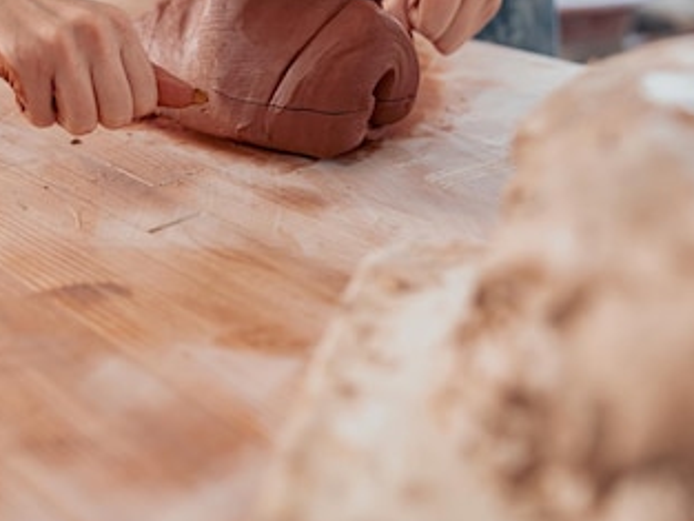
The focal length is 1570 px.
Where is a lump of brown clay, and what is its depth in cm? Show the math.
Position in the image: (284, 52)
Edge pixels: (140, 18), (417, 85)
Apparent size = √((417 - 140)² + (85 - 18)²) = 285 px
True size ≈ 18.8 cm
Depth = focal length × true size / apparent size = 1570 × 18.8 / 285 = 103.6 cm
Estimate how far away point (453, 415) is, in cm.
72.5
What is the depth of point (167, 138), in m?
1.082
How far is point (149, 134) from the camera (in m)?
1.089
